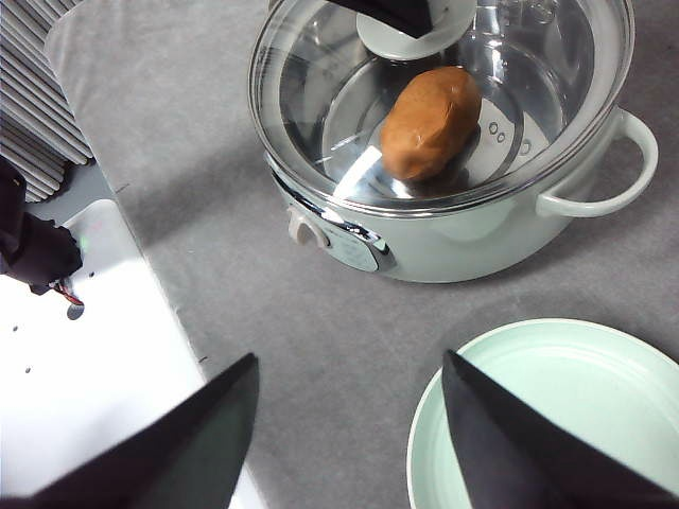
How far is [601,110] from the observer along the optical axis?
264 mm

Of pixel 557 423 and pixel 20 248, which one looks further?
pixel 20 248

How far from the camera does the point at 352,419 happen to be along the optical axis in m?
0.369

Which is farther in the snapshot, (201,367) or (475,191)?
(201,367)

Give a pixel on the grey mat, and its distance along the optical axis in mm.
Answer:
(340, 339), 395 mm

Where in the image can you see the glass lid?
[441, 97]

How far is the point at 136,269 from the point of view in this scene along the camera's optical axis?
0.468 metres

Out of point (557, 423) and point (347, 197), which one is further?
point (557, 423)

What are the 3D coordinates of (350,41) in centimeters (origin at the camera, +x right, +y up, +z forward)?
(0.2, 17.7, 40.4)

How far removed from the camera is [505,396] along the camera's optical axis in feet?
0.329

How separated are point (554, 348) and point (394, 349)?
4.60 inches

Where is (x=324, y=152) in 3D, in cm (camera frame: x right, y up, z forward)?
(-2.1, 8.6, 40.7)

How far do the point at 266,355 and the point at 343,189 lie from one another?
7.12 inches

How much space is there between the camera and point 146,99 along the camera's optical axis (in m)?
0.555

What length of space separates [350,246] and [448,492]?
0.180 metres

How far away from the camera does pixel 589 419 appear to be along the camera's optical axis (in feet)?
1.072

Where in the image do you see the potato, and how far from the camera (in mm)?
[430,121], 330 mm

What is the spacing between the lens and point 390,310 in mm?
393

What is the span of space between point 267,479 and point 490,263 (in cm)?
23.3

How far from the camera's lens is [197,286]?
44.6 cm
